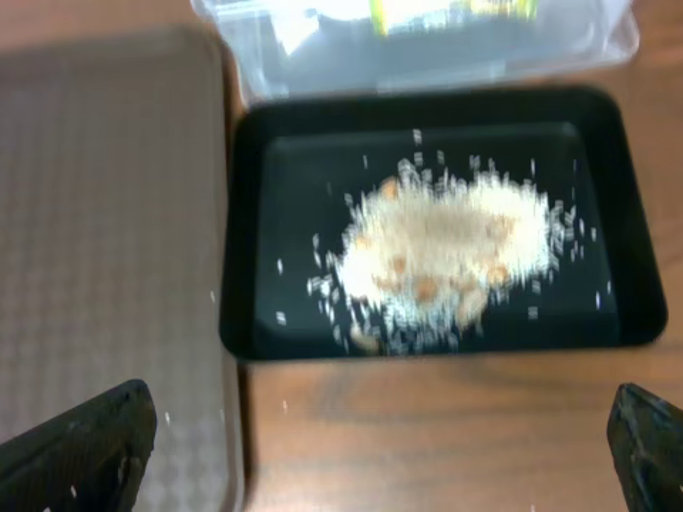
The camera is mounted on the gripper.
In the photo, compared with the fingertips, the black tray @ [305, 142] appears higher.
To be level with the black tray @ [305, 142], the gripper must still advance 293 millimetres.
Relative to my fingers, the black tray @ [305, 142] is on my left.
